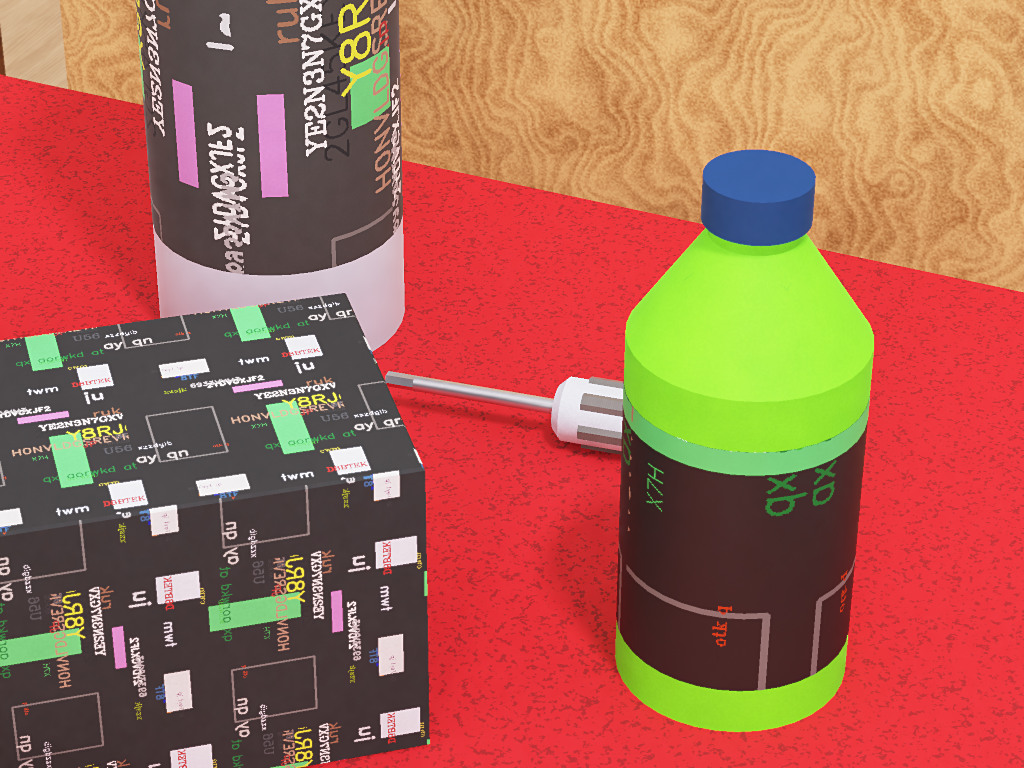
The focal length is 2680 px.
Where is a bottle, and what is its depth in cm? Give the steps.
Position in the image: (742, 462)
Opposite edges: (733, 731), (757, 149)
Apparent span = sqrt((757 - 733)^2 + (731 - 149)^2) = 582 px
Physical span: about 17.0 cm
Distance = focal length * physical span / apparent span = 2680 * 17.0 / 582 = 78.3 cm
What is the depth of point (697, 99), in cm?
121.8
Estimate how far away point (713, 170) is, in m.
0.714
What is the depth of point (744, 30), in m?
1.191
